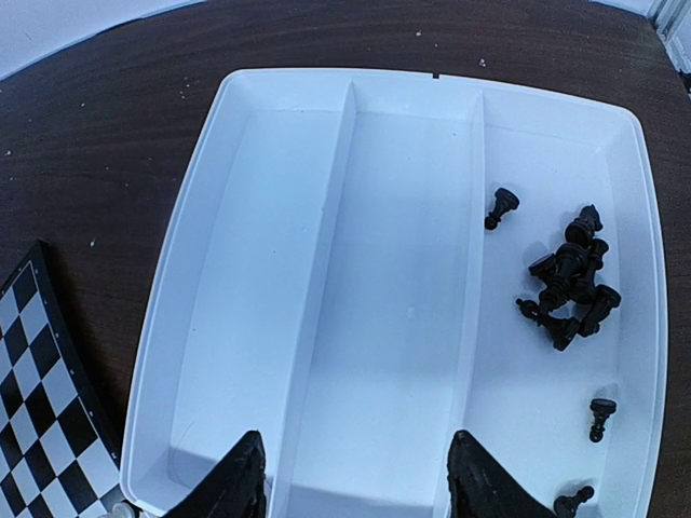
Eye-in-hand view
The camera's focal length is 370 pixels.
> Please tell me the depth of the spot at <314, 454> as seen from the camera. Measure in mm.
Roughly 176 mm.
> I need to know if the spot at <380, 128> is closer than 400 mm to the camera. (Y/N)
Y.
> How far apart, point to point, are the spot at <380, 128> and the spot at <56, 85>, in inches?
Roughly 16.5 in.
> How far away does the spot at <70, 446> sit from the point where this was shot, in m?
Roughly 0.176 m.
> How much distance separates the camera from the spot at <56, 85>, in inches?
Roughly 12.6 in.
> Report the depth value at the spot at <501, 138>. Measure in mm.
Roughly 217 mm.
